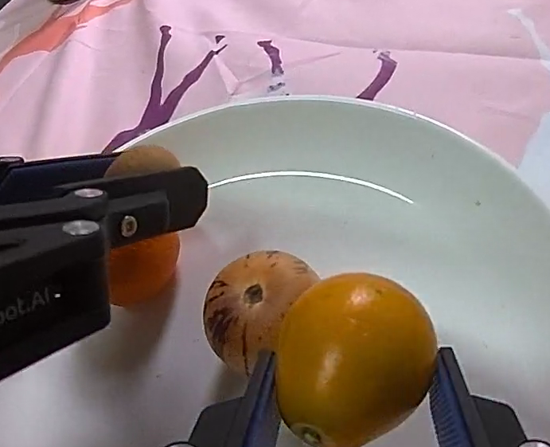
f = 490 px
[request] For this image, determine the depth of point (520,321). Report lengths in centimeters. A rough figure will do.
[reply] 14 centimeters
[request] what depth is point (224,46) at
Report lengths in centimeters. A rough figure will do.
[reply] 30 centimeters
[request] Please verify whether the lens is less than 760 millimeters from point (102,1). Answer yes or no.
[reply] yes
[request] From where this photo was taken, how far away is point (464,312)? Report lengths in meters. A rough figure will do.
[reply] 0.15 meters
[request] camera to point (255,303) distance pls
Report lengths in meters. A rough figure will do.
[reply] 0.15 meters
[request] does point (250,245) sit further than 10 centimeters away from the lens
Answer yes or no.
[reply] yes
